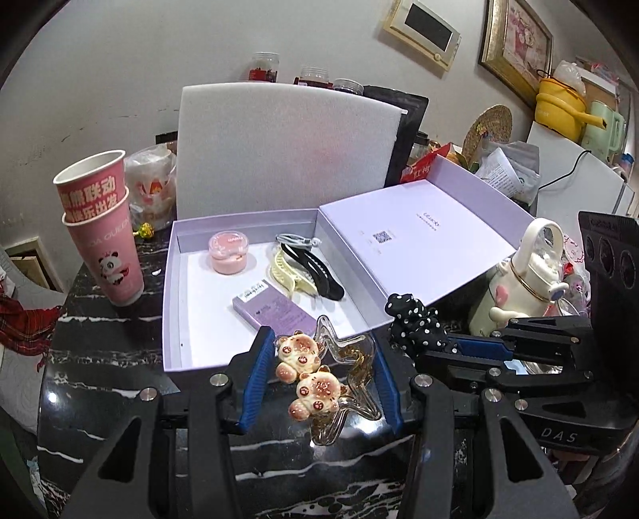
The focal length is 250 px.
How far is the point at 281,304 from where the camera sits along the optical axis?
26.9 cm

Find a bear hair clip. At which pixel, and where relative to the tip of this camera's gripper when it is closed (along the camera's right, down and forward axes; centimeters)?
(307, 375), offset (-0.4, 0.5, -4.5)

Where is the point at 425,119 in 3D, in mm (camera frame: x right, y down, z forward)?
(309, -438, 563)

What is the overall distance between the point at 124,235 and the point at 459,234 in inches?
16.33

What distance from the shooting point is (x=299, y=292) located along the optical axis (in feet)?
1.013

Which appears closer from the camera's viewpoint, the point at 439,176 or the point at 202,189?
the point at 202,189

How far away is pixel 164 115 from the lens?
0.384 m

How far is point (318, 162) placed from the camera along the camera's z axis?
0.348 m

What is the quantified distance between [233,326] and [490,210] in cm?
39.6

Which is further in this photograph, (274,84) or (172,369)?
(274,84)

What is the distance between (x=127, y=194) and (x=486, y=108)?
0.996m

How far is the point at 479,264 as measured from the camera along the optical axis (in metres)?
0.261

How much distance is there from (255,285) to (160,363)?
144 mm

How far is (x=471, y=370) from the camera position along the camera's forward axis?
0.352ft

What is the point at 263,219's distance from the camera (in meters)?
0.348

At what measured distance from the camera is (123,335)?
0.209 metres

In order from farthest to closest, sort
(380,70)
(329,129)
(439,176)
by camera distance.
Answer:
1. (380,70)
2. (439,176)
3. (329,129)

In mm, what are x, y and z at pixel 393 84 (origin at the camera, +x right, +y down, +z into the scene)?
(194, -479, 475)
